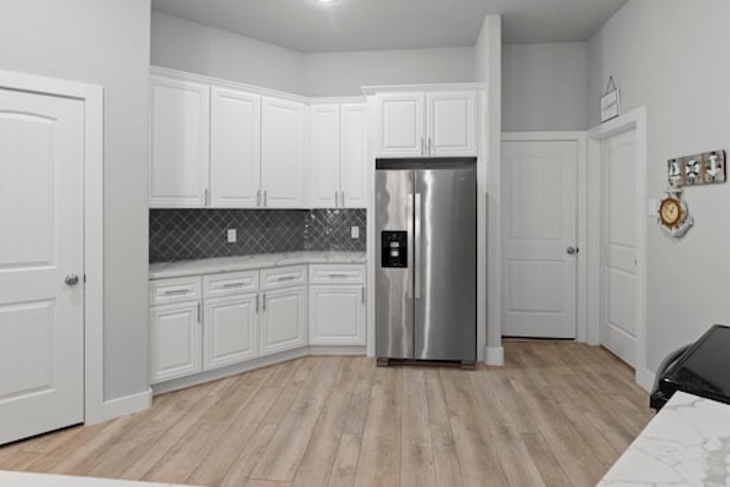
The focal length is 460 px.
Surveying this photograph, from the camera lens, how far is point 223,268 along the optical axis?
3510 millimetres

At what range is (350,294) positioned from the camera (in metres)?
4.11

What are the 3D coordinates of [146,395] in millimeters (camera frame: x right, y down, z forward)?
(-1415, 981, 3029)

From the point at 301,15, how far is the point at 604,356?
3900 millimetres

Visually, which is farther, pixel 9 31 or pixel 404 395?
pixel 404 395

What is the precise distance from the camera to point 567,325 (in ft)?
14.6

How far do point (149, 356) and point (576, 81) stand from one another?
4.34 m

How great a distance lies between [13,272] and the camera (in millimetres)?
2491

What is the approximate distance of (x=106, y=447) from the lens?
2521mm

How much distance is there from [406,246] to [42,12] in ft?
9.18

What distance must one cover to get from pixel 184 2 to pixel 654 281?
4.03m

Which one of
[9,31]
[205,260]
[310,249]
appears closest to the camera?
[9,31]

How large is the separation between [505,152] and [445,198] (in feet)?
3.89

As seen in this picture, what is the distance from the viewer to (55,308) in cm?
264

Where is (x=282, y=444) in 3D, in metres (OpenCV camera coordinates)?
(-0.45, 1.09, 2.55)

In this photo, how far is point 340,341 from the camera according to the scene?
4.12m

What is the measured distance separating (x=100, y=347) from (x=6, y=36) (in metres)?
1.80

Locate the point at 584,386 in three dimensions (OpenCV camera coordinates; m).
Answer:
(1.59, 1.03, 3.33)

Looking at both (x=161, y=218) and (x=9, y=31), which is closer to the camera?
(x=9, y=31)

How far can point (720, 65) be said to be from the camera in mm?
2436

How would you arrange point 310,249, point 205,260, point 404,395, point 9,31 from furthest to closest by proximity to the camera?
point 310,249 → point 205,260 → point 404,395 → point 9,31

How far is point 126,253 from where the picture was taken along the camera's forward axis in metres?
2.89

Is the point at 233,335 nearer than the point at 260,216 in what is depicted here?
Yes
